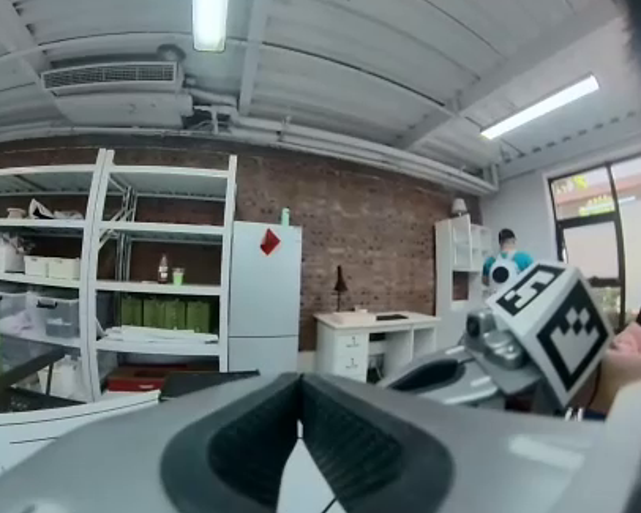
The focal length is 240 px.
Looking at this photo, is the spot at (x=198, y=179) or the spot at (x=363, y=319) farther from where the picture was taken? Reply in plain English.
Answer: It's the spot at (x=363, y=319).
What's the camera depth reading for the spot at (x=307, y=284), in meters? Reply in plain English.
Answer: Looks like 2.46 m.
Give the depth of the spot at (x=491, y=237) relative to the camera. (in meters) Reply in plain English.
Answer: 3.30 m from the camera.
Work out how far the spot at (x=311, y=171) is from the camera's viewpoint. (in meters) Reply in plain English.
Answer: Maybe 2.58 m.
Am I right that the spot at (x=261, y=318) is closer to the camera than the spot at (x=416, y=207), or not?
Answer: yes
